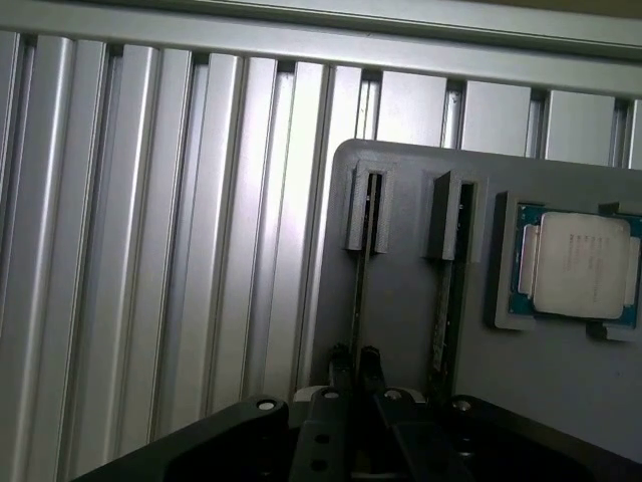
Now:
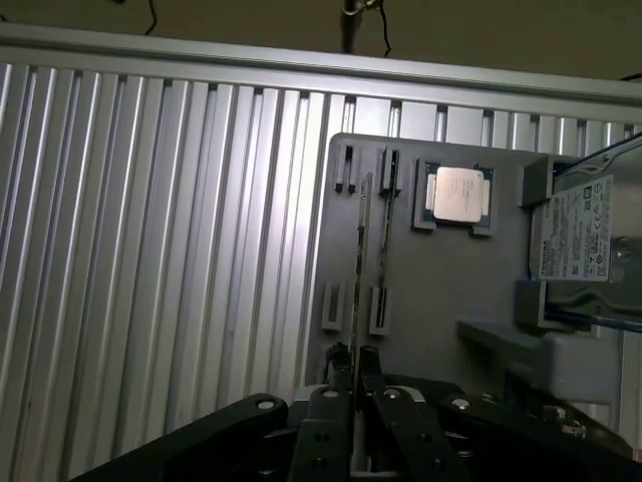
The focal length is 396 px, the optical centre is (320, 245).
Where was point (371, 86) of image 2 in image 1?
[411, 52]
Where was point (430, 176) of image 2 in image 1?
[528, 228]
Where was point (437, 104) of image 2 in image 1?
[531, 87]
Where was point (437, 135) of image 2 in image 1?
[529, 143]
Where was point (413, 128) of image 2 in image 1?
[486, 130]
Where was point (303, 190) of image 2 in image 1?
[284, 245]
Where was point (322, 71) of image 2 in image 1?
[323, 23]
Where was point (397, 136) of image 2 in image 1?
[457, 145]
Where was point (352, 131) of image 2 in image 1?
[374, 134]
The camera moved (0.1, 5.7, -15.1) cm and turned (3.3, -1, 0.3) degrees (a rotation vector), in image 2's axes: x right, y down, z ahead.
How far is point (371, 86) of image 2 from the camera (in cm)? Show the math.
Match in image 1: (411, 52)
Lens distortion: small
With the camera's turn undone = (411, 52) rotated by (-3.3, 1, -0.3) degrees = (415, 78)
Disparity in x = 415 - 371 = 44 px
Pixels from centre = 415 - 320 = 95 px
Depth = (focal length · move right - pixels from centre · move ahead) / disparity = (396 · 0.1 - 95 · (-15.1)) / 44 = (39.6 - (-1434.5)) / 44 = 1474.1 / 44 = 33.5 cm
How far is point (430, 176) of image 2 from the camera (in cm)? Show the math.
Match in image 1: (528, 228)
Lens distortion: small
With the camera's turn undone = (528, 228) rotated by (-3.3, 1, -0.3) degrees = (537, 250)
Disparity in x = 537 - 430 = 107 px
Pixels from centre = 537 - 320 = 217 px
Depth = (focal length · move right - pixels from centre · move ahead) / disparity = (396 · 0.1 - 217 · (-15.1)) / 107 = (39.6 - (-3276.7)) / 107 = 3316.3 / 107 = 31.0 cm
